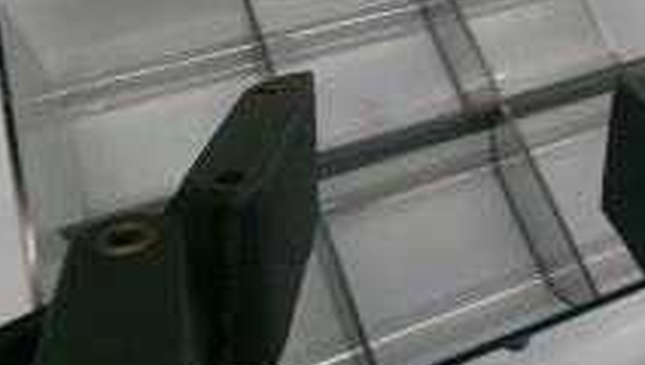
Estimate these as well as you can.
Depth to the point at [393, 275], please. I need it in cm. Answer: 18.8 centimetres.
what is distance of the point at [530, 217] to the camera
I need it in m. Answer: 0.185 metres.
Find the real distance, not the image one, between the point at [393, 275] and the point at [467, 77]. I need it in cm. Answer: 6.5 centimetres.
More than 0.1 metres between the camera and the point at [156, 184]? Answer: Yep.
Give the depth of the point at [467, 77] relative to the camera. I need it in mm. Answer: 201 millimetres.
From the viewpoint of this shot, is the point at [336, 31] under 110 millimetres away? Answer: Nope.
